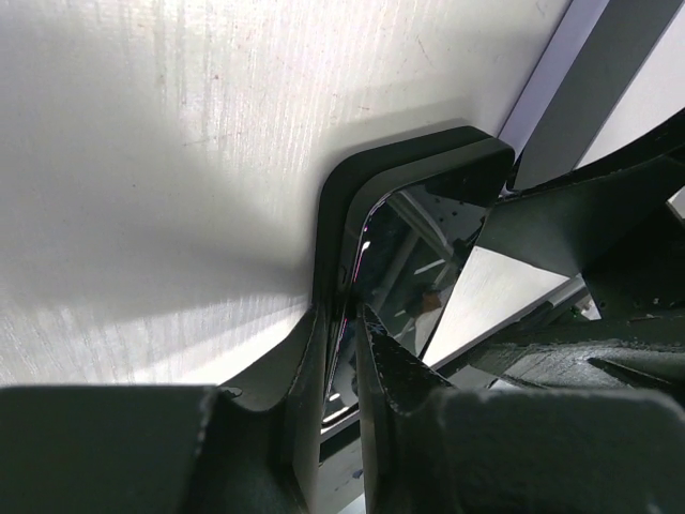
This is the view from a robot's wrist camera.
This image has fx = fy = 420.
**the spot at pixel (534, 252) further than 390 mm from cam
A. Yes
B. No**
B

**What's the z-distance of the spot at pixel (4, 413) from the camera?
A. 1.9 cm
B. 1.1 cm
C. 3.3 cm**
C

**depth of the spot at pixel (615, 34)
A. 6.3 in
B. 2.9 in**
A

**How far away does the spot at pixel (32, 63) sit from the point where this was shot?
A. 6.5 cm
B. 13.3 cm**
A

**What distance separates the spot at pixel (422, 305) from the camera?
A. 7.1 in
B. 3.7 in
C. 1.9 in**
A

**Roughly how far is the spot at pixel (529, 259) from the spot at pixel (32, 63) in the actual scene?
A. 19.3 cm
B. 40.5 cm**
A

